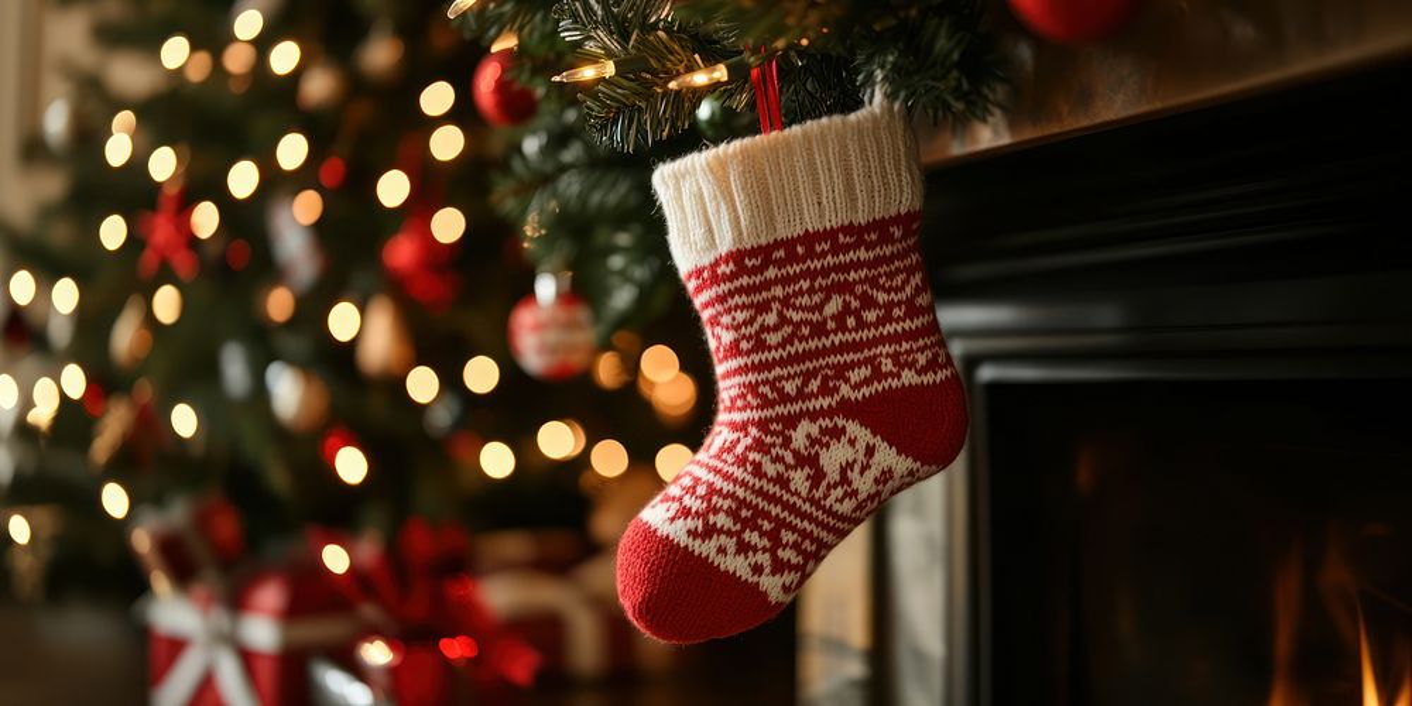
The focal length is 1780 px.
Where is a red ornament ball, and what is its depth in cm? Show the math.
Pixel: (552, 336)
Endpoints: (510, 318), (593, 353)
Apparent size = √((593 − 510)² + (353 − 318)²) = 90 px
Physical size ≈ 7.3 cm
Distance from the camera = focal length × physical size ÷ apparent size = 1780 × 7.3 ÷ 90 = 144.4 cm
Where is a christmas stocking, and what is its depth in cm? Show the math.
Pixel: (795, 369)
Endpoints: (732, 631), (854, 115)
Apparent size = √((854 − 732)² + (631 − 115)²) = 530 px
Physical size ≈ 29.8 cm
Distance from the camera = focal length × physical size ÷ apparent size = 1780 × 29.8 ÷ 530 = 100.1 cm
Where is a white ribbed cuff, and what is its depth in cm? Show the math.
Pixel: (788, 184)
Endpoints: (667, 215), (915, 153)
Apparent size = √((915 − 667)² + (215 − 153)²) = 256 px
Physical size ≈ 14.2 cm
Distance from the camera = focal length × physical size ÷ apparent size = 1780 × 14.2 ÷ 256 = 98.7 cm
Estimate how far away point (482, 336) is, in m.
1.754
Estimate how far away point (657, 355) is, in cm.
187.5
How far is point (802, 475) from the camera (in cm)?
100.0
